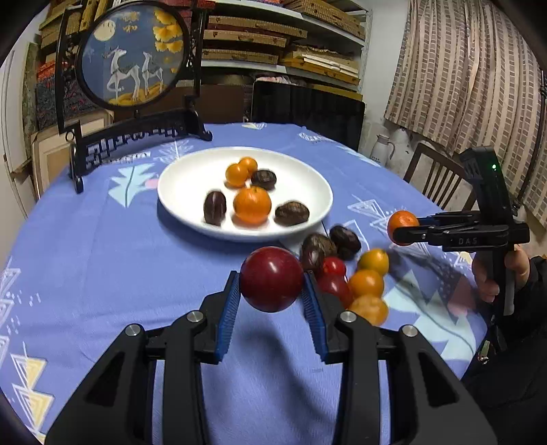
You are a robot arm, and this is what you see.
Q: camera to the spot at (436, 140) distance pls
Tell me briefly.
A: About 1028mm from the camera.
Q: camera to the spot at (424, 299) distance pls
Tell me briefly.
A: About 191mm from the camera.
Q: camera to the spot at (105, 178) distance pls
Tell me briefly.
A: About 319mm from the camera.
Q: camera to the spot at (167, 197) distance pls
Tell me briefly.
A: About 249mm from the camera.
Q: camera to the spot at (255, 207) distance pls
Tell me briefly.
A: About 239mm from the camera.
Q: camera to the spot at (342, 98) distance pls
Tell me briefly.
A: About 1328mm from the camera.
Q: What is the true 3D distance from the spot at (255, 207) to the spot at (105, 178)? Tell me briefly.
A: Around 334mm, point to point.
